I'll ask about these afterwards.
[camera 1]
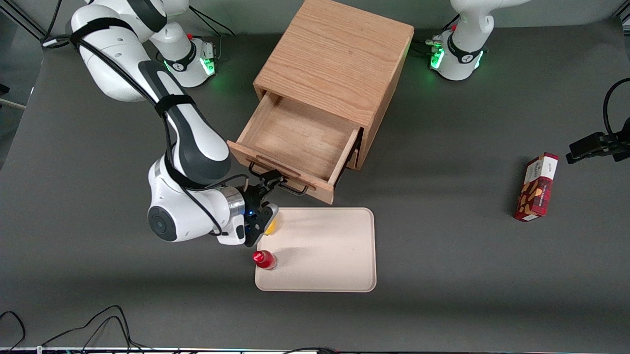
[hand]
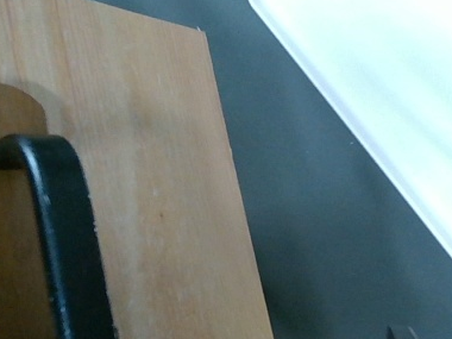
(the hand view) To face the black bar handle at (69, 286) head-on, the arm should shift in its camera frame up.
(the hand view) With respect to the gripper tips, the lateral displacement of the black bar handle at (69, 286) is 4.0 cm to the left.
